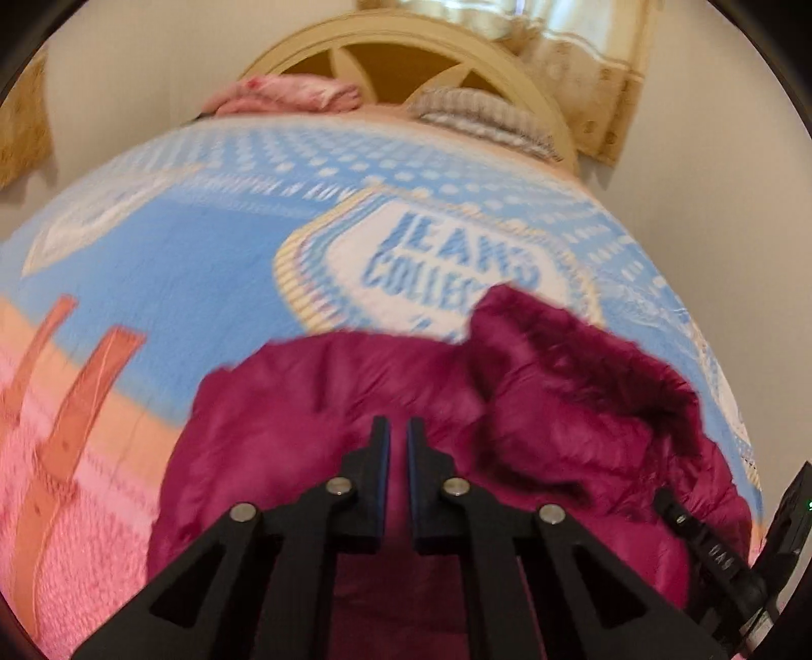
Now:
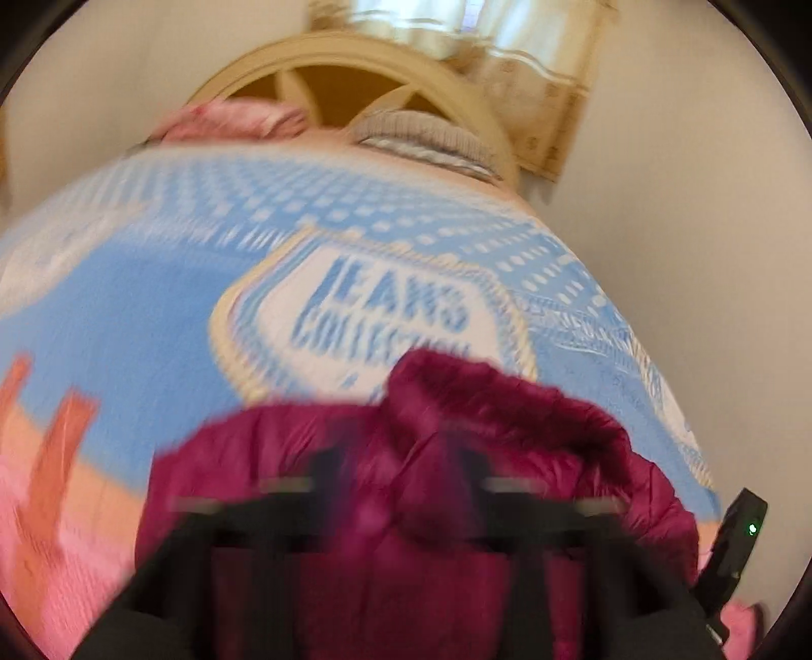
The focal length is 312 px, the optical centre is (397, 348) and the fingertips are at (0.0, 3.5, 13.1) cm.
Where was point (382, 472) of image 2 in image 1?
[463, 411]
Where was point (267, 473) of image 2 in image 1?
[336, 400]
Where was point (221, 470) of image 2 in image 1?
[282, 393]
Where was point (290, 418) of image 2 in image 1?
[365, 347]
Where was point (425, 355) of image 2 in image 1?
[510, 292]
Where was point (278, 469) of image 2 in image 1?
[350, 396]
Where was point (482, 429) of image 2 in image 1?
[560, 382]
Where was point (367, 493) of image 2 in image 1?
[448, 431]
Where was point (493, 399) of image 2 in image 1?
[572, 351]
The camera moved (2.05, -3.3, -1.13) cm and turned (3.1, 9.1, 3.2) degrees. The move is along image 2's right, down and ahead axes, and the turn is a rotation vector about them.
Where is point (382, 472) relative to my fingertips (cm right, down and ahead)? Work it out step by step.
Match in image 1: (463, 411)
Lens distortion: too large to triangulate
Estimated depth ≈ 17.7 cm
Right of the camera ≈ -0.9 cm
Down from the camera ≈ 7.4 cm
From the fingertips = (right, down, depth) − fingertips = (-0.9, 7.4, 17.7) − (0.0, 3.5, 13.1) = (-0.9, 3.9, 4.6) cm
Would the fingertips close on that exact spot? no
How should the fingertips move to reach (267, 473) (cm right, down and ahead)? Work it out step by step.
Match in image 1: (336, 400)
Lens distortion: too large to triangulate
Estimated depth ≈ 14.8 cm
Right of the camera ≈ -7.0 cm
Down from the camera ≈ 6.7 cm
From the fingertips = (right, down, depth) − fingertips = (-7.0, 6.7, 14.8) − (0.0, 3.5, 13.1) = (-7.0, 3.2, 1.7) cm
Would the fingertips close on that exact spot? no
